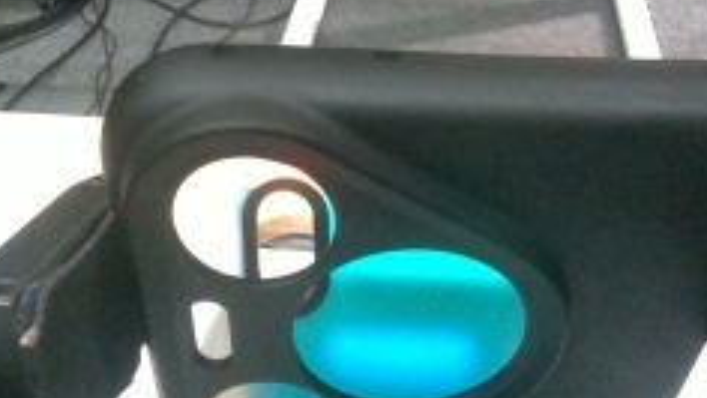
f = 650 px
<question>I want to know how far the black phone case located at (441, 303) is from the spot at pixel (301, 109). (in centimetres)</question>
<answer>My estimate is 3.2 centimetres.</answer>
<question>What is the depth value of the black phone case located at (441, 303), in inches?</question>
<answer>Its depth is about 3.3 inches.</answer>
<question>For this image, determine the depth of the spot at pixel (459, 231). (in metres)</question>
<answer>Somewhere near 0.074 metres.</answer>
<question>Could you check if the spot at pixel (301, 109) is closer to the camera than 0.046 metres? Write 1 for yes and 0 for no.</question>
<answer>0</answer>
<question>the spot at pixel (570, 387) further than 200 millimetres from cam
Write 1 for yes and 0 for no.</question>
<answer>0</answer>
